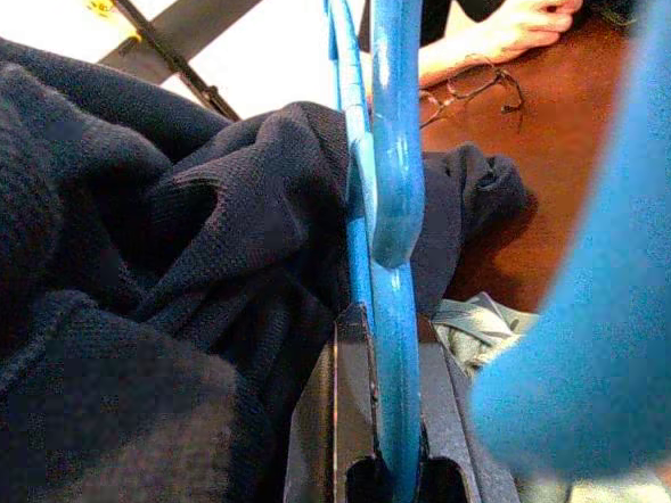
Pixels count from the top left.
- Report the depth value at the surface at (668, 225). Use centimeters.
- 6.0 cm
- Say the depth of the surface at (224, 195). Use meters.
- 0.094 m
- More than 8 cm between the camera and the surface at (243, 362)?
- Yes
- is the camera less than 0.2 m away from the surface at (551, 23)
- No
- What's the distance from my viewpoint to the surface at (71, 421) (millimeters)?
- 66 mm
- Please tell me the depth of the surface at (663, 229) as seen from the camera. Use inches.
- 2.4 in
